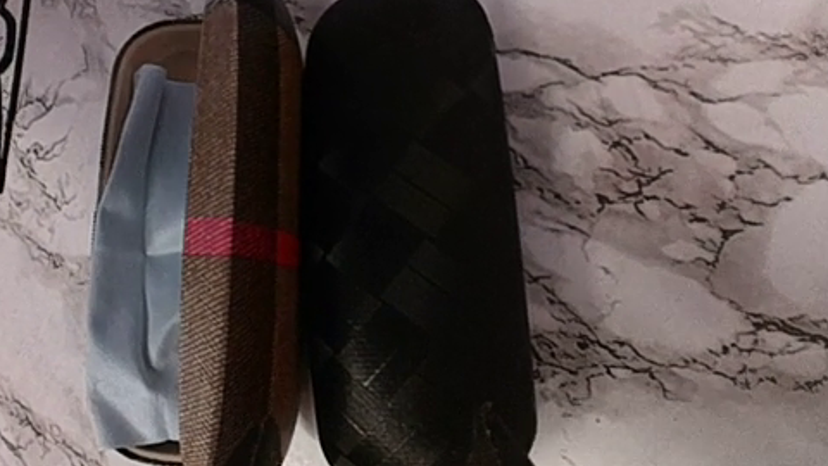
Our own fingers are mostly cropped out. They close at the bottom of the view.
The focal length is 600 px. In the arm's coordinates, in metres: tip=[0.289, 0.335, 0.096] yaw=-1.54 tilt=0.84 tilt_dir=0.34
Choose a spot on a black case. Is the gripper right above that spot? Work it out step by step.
Black case: pixel (413, 299)
Spot straight below the gripper: (438, 416)
Error right in the image ≈ -0.005 m
Error up in the image ≈ 0.031 m
Image right, in the arm's axes = (cos(yaw), sin(yaw)) = (cos(-1.54), sin(-1.54)) = (0.031, -1.000)
Image up, in the arm's axes = (-sin(yaw), cos(yaw)) = (1.000, 0.031)
Move = error right × image right + error up × image up = -0.005 × (0.031, -1.000) + 0.031 × (1.000, 0.031) = (0.031, 0.006) m
Goal = tip + move = (0.289, 0.335) + (0.031, 0.006) = (0.320, 0.341) m
Length of the move = √(0.031² + 0.006²) = 0.032 m
Lined up (within 0.02 m)? 0.032 ≥ 0.02, so no
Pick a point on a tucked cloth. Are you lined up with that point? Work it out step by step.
Tucked cloth: pixel (142, 211)
Spot straight below the gripper: (438, 416)
Error right in the image ≈ -0.102 m
Error up in the image ≈ 0.063 m
Image right, in the arm's axes = (cos(yaw), sin(yaw)) = (cos(-1.54), sin(-1.54)) = (0.031, -1.000)
Image up, in the arm's axes = (-sin(yaw), cos(yaw)) = (1.000, 0.031)
Move = error right × image right + error up × image up = -0.102 × (0.031, -1.000) + 0.063 × (1.000, 0.031) = (0.060, 0.104) m
Goal = tip + move = (0.289, 0.335) + (0.060, 0.104) = (0.349, 0.439) m
Length of the move = √(0.060² + 0.104²) = 0.120 m
Lined up (within 0.02 m)? 0.120 ≥ 0.02, so no
